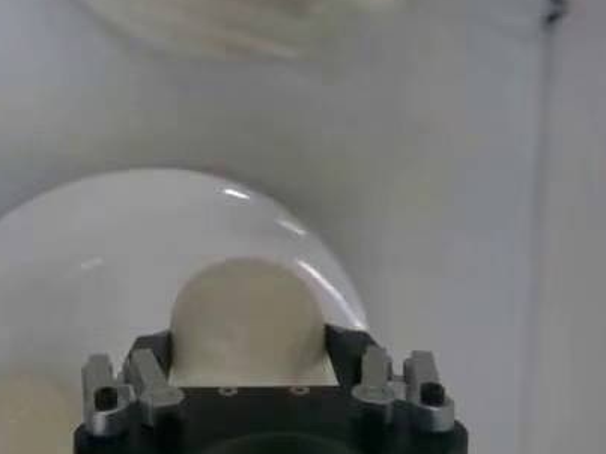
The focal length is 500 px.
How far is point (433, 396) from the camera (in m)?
0.16
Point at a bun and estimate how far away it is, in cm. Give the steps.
Position in the image: (245, 320)
Edge pixels: (171, 323), (324, 320)
Size in pixels = √((324 - 171)² + (323 - 320)²) = 153 px
Physical size ≈ 7.2 cm
Depth = focal length × physical size / size in pixels = 500 × 7.2 / 153 = 23.5 cm
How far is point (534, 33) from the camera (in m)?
0.44
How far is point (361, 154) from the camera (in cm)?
38.3
